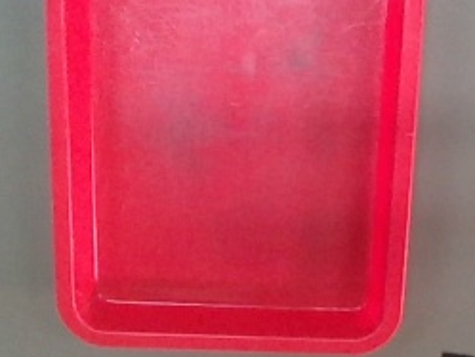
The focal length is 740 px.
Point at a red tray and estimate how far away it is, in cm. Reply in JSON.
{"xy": [233, 42], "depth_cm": 54.9}
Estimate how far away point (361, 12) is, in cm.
54.5
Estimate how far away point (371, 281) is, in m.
0.58
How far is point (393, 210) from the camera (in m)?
0.55
